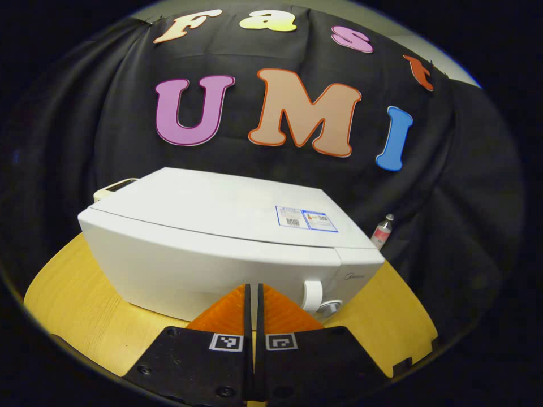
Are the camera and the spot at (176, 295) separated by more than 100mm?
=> yes
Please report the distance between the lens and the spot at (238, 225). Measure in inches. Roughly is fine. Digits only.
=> 8
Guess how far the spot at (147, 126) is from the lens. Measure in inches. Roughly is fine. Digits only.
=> 20
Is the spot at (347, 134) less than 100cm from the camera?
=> yes
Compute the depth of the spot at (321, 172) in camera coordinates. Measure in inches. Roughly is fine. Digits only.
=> 23
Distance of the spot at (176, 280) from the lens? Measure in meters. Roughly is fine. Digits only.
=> 0.17
